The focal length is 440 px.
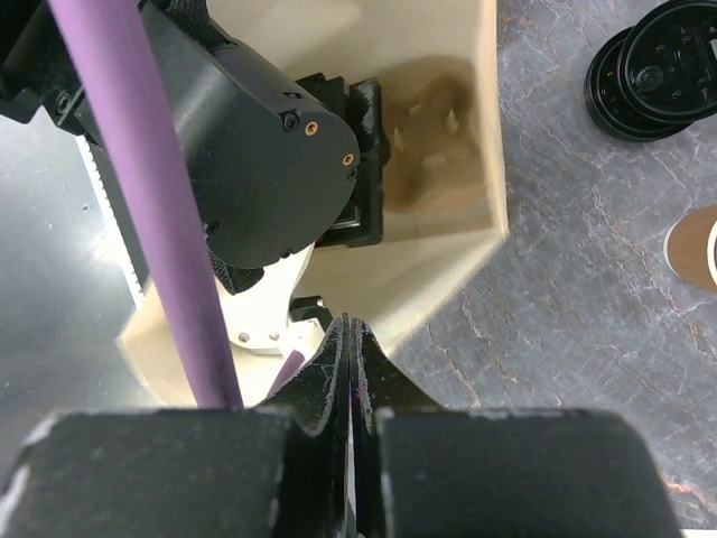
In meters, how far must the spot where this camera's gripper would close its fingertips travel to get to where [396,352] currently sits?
0.287

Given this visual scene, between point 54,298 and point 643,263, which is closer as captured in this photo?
point 643,263

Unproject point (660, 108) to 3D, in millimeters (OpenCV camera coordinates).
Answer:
(232, -123, 330)

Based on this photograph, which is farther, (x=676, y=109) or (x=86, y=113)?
(x=676, y=109)

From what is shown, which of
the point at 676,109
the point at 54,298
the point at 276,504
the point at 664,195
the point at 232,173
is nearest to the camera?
the point at 276,504

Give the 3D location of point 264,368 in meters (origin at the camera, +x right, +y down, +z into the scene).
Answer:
(-0.048, 0.051, 0.230)

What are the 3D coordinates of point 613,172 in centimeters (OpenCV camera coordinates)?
(22.3, -8.5, 37.7)

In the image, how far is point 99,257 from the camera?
1.588 ft

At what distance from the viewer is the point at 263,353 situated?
23.1 centimetres

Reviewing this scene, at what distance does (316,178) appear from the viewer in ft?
0.442

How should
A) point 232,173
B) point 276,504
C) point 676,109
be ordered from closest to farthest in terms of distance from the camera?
point 276,504 → point 232,173 → point 676,109

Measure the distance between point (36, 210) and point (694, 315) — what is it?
0.677 m

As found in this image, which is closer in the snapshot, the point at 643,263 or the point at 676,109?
the point at 676,109

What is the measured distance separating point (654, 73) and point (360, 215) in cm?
28.1

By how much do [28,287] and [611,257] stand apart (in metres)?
0.620

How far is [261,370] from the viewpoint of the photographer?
23.0 cm

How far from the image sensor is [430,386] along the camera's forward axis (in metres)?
0.422

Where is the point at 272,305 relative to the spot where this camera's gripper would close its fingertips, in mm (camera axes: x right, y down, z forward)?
(-38, -4, 60)

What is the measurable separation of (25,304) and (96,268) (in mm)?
109

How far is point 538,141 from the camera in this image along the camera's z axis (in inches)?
15.25

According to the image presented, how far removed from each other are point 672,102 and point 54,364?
66.6 cm

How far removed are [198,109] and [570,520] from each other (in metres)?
0.100

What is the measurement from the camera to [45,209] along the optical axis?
1.619 ft

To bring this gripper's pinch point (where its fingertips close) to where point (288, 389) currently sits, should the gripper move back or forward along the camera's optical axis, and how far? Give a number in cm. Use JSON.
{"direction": "back", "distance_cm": 5.8}

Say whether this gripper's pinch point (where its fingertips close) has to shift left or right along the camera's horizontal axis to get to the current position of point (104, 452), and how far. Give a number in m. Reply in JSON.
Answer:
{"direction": "left", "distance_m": 0.017}

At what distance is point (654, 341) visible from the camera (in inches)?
14.99

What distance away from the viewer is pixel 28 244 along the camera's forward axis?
501 millimetres
